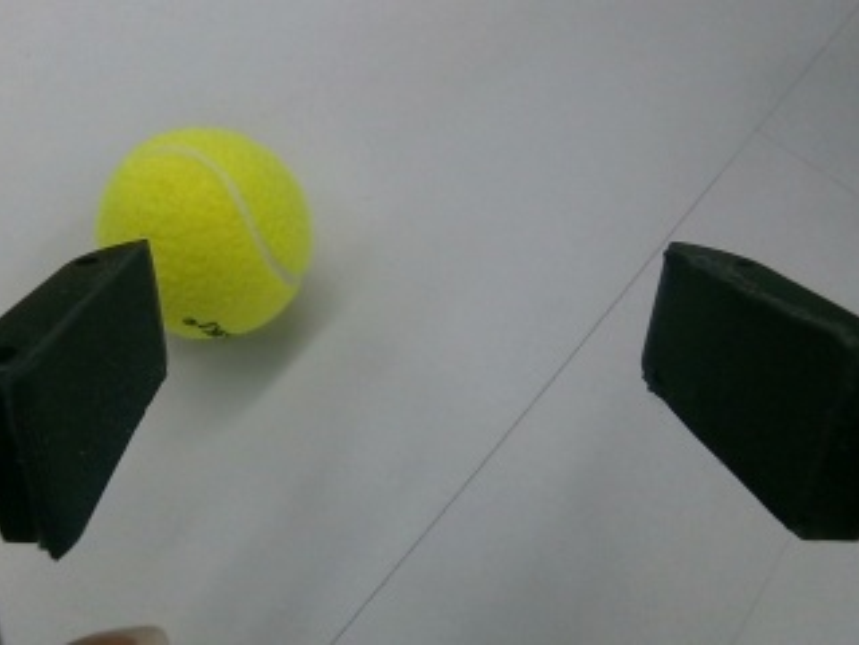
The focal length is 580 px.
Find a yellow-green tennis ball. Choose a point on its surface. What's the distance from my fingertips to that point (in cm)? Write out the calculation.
Where the fingertips would meet: at (393, 297), depth: about 10.8 cm
Yellow-green tennis ball: at (202, 194), depth: about 15.9 cm
Ahead = object depth - fingertip depth = 15.9 - 10.8 = 5.1 cm
Right of the fingertips: about -5.0 cm
Down from the fingertips: about -3.0 cm
Straight-line distance = sqrt(ahead^2 + right^2 + down^2) = sqrt(5.1^2 + (-5.0)^2 + (-3.0)^2) = 7.7 cm
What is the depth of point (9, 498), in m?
0.070
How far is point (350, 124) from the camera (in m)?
0.252
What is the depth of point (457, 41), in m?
0.278
